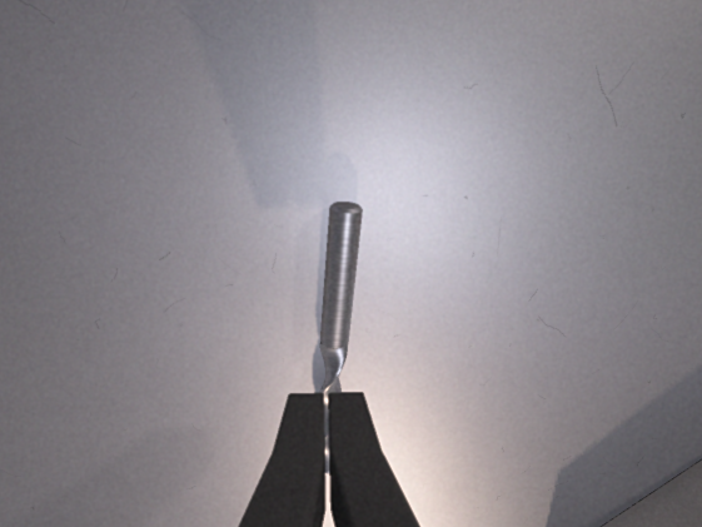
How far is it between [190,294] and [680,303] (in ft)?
0.508

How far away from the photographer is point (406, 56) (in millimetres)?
102

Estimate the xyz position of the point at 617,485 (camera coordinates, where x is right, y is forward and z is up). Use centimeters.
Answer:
(10.9, 17.4, -9.1)

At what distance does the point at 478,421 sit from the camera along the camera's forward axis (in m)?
0.152

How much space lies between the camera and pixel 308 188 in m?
0.112

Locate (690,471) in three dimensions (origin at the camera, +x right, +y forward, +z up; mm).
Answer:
(136, 171, -83)

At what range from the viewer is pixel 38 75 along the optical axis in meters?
0.095

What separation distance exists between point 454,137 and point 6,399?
16.2 centimetres

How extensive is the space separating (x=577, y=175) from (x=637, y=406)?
0.314 feet

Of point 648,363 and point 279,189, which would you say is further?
point 648,363

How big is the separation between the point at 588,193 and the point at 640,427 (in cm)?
10.1

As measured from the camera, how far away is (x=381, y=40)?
10.0 cm

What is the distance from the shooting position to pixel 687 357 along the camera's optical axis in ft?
0.488

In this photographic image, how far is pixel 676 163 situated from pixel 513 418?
0.096 m

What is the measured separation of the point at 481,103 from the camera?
0.354ft

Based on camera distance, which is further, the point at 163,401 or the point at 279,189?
the point at 163,401

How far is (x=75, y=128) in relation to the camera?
10.0 cm

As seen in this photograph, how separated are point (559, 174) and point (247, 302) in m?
0.096

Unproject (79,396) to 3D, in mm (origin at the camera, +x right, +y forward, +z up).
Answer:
(-90, 132, -44)

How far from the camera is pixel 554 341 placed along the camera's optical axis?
141 millimetres

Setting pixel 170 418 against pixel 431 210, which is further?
pixel 170 418
